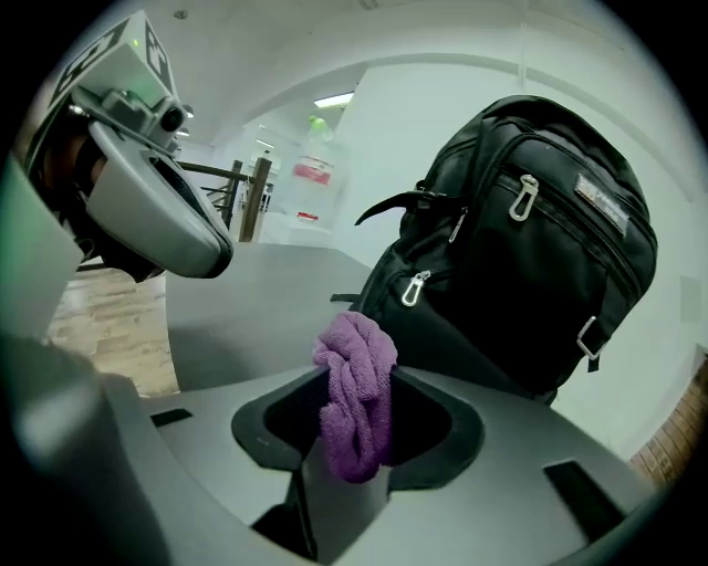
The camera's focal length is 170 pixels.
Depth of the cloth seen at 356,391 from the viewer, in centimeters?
It's 8.3 centimeters away.
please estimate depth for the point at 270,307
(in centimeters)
About 30.9 centimeters from the camera.
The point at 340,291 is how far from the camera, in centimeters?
Its depth is about 49.6 centimeters.
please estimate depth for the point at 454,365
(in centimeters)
Estimated at 14.0 centimeters.
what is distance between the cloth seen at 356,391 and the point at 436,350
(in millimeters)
It's about 99 millimeters.
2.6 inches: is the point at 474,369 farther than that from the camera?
yes
